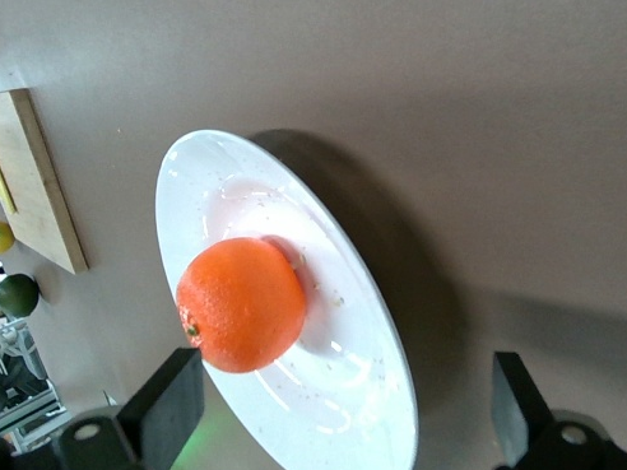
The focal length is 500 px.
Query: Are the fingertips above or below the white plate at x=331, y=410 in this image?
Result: Above.
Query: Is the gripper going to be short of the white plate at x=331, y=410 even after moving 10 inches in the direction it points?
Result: No.
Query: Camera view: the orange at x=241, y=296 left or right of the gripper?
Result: left
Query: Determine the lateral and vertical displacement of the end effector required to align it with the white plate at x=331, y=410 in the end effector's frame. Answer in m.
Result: left 0.020 and down 0.094
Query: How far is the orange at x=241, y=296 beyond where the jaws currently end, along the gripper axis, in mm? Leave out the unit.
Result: 93
